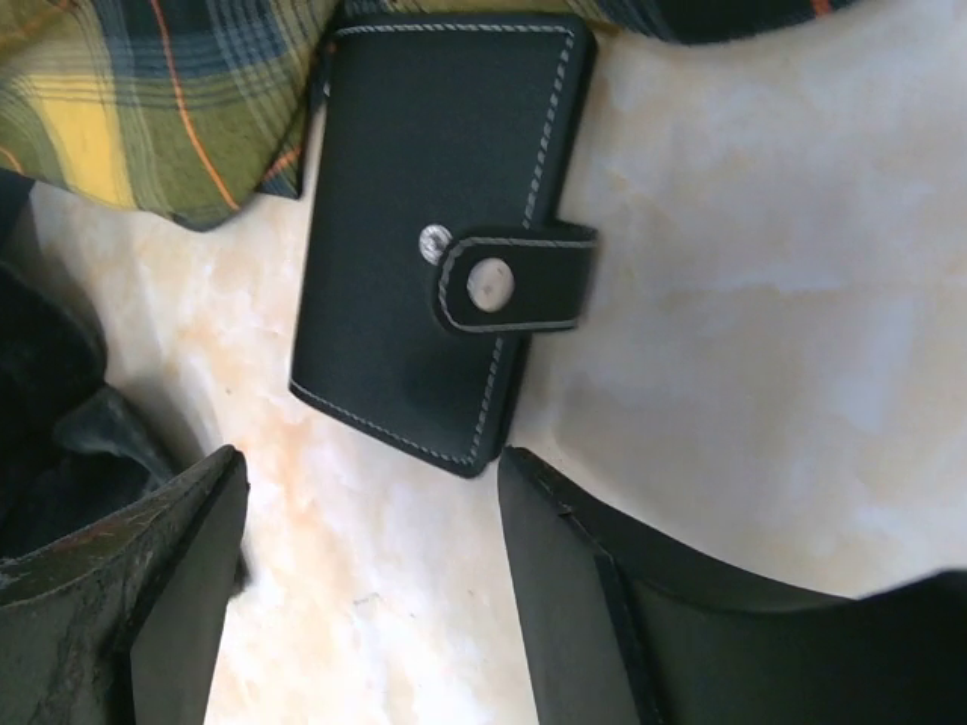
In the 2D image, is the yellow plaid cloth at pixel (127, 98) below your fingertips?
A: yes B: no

B

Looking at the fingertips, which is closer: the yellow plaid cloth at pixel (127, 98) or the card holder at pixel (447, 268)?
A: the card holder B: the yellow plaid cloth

A

